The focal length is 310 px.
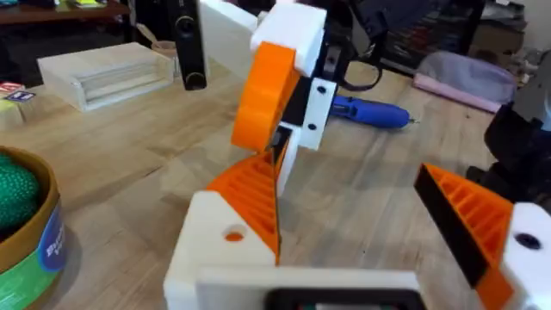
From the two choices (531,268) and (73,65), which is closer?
(531,268)

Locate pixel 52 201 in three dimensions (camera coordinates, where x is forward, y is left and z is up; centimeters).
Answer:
(23.9, 16.8, -3.3)

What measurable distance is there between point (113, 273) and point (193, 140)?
9.54 inches

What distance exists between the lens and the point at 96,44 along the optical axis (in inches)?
104.96

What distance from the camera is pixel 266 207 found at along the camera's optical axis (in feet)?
0.38

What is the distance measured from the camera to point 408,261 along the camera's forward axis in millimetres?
366

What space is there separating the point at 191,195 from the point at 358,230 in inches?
8.51

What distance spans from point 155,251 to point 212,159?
0.560 feet

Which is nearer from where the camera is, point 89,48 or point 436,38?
point 436,38

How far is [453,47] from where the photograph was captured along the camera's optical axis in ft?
5.51

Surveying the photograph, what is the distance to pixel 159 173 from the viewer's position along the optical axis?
42.5cm

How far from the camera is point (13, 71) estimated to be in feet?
4.47

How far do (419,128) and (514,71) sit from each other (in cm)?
142.9

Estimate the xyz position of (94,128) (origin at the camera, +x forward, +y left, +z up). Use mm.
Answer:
(486, 278, 46)

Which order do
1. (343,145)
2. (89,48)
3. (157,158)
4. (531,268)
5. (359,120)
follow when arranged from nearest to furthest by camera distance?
(531,268)
(157,158)
(343,145)
(359,120)
(89,48)

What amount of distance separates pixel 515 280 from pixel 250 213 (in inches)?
3.44

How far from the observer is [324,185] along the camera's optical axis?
455mm

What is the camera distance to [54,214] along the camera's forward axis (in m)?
0.24

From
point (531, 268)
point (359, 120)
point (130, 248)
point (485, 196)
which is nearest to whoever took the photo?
point (531, 268)

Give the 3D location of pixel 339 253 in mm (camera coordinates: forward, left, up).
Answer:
(360, -76, -109)

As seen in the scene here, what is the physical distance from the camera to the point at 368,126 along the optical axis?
2.059ft

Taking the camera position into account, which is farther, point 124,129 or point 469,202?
point 124,129

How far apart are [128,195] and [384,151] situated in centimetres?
41.8
